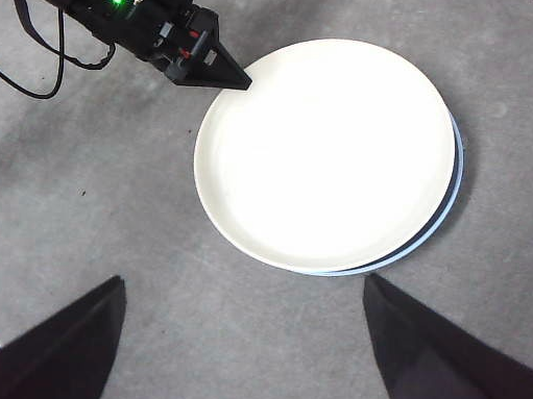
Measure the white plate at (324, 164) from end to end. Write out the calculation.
Physical size ≈ 21.1 cm
Edge pixels: (230, 241), (420, 72)
Size in the image = √((420 - 230)² + (241 - 72)²) = 254 px
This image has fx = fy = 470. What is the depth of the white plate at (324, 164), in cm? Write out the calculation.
Depth = focal length × physical size / size in the image = 470 × 21.1 / 254 = 39.0 cm
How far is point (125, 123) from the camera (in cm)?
48.9
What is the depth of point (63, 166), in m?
0.487
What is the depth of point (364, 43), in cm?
41.9
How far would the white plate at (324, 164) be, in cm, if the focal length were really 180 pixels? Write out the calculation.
Depth = focal length × physical size / size in the image = 180 × 21.1 / 254 = 15.0 cm
